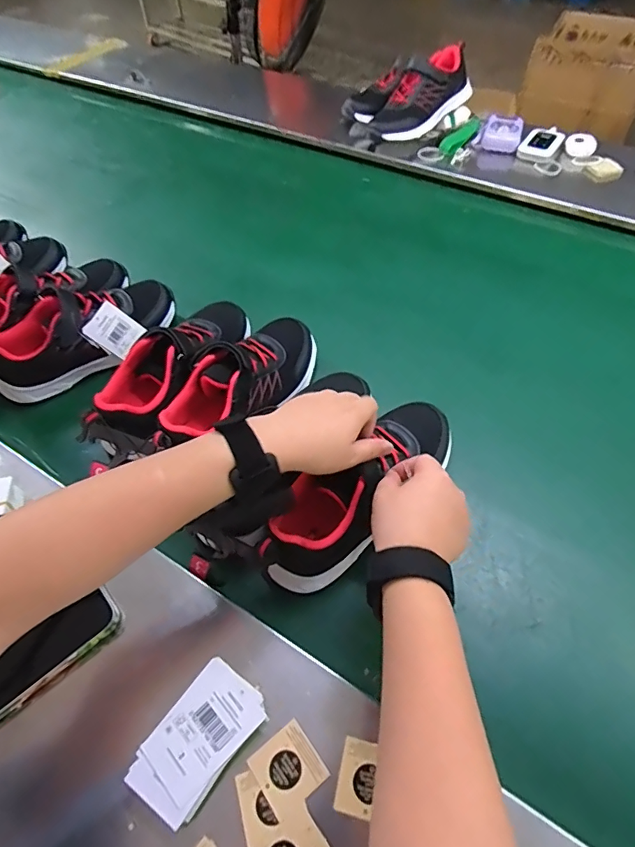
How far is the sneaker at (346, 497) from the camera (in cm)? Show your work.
Edges: (438, 408), (269, 581)
Physical size parallel to the image plane ≈ 23.0 cm
Size in the image = √((438 - 269)² + (581 - 408)²) = 242 px
Focal length ≈ 480 px
Depth = focal length · physical size / size in the image = 480 · 23.0 / 242 = 45.6 cm
